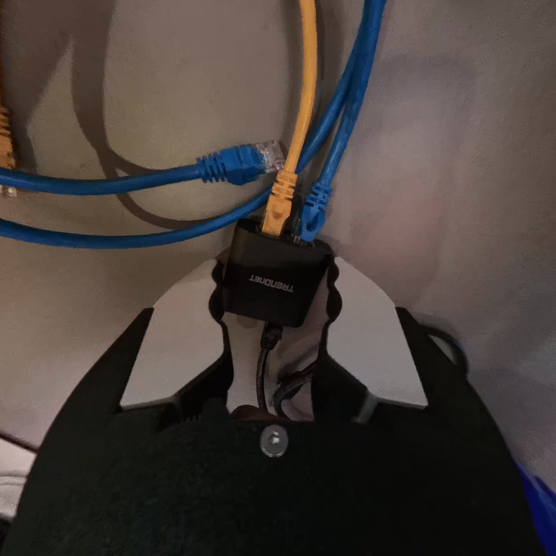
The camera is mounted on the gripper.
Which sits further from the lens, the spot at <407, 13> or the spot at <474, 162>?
That's the spot at <474, 162>.

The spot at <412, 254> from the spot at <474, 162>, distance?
Best guess: 5.5 centimeters.

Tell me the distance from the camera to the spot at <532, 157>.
11.9 centimeters from the camera.

